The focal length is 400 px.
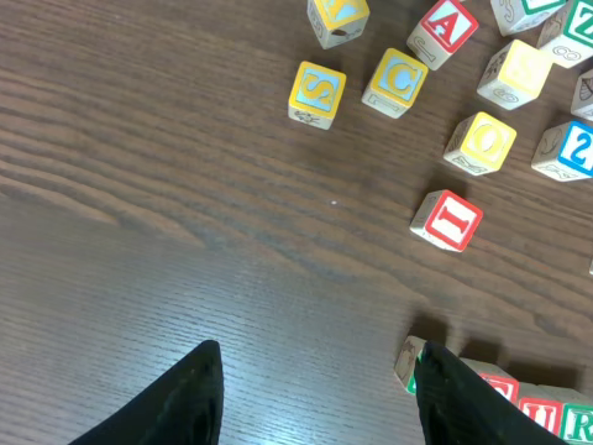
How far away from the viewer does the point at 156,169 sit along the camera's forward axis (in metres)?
0.275

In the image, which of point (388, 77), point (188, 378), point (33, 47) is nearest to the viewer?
point (188, 378)

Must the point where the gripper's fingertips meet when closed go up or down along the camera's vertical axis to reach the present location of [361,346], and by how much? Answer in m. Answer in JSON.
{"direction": "down", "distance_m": 0.053}

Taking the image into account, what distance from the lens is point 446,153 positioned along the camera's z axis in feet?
0.898

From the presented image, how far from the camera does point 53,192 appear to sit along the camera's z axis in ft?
0.897

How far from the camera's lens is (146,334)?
27.6 centimetres

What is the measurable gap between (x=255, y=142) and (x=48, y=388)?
21.5 cm

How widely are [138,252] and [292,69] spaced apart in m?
0.162

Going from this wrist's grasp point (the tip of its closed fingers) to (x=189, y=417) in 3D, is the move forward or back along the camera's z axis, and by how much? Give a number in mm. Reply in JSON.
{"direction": "back", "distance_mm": 21}

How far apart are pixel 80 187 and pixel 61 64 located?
0.082 metres

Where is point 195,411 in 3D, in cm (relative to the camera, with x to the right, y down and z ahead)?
(-1.9, 3.6, 7.8)

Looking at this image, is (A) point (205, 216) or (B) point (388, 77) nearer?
(B) point (388, 77)

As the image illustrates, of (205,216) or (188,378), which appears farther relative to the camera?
(205,216)

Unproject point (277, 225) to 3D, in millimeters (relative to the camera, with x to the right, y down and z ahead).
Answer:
(-13, 2, 277)

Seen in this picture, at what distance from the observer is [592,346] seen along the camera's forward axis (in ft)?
0.932

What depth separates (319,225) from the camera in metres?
0.278

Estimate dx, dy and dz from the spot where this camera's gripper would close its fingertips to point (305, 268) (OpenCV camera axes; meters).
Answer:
(0.003, -0.002, 0.183)

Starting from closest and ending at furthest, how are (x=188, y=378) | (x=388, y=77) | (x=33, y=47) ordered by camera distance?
(x=188, y=378)
(x=388, y=77)
(x=33, y=47)

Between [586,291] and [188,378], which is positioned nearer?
[188,378]

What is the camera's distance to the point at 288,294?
0.912ft

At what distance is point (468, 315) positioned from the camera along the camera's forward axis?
0.923ft

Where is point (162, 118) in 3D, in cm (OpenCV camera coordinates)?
(-9.0, -7.0, 27.5)

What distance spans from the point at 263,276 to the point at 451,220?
130mm

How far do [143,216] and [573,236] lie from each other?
0.307 meters

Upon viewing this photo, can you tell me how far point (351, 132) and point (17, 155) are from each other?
8.79 inches

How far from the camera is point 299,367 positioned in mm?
279

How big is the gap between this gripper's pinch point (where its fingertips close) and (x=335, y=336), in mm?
191
